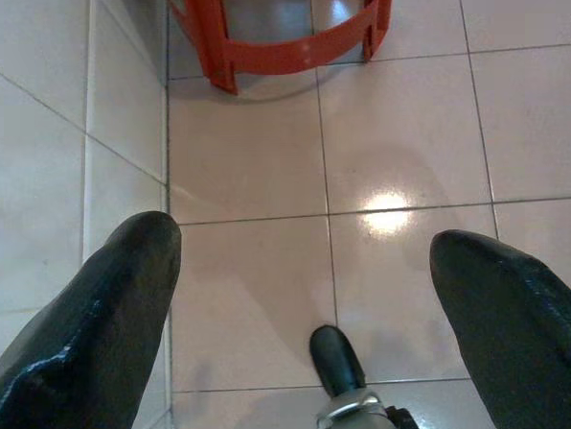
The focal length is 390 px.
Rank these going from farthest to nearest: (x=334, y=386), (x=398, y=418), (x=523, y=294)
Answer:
1. (x=334, y=386)
2. (x=398, y=418)
3. (x=523, y=294)

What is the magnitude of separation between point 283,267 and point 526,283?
0.622 metres

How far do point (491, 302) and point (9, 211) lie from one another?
14.49 inches

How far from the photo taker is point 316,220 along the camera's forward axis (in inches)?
27.25

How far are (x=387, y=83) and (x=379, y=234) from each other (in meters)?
0.283

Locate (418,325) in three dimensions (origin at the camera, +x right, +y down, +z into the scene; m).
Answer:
(0.218, 0.183, 0.636)

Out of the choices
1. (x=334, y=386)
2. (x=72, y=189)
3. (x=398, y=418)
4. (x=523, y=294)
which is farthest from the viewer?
(x=334, y=386)

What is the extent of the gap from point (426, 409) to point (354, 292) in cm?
21.5

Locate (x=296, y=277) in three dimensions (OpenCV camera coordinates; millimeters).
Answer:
(19, 110, 676)

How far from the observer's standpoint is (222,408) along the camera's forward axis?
0.656 meters

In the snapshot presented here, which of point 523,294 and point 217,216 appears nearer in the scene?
point 523,294

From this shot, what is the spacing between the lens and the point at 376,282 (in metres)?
0.661

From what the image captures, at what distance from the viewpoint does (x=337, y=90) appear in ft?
2.393

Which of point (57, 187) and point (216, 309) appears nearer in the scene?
point (57, 187)

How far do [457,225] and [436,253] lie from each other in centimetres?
62.5

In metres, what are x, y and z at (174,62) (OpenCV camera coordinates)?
(-0.222, -0.303, 0.769)

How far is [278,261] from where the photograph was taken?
2.247ft

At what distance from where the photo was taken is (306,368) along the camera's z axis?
0.643 metres

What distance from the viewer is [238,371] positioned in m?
0.658

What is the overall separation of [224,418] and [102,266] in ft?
2.212

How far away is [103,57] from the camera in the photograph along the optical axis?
51.0cm

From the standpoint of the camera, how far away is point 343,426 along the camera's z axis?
0.305 m

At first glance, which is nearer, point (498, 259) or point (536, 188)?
point (498, 259)
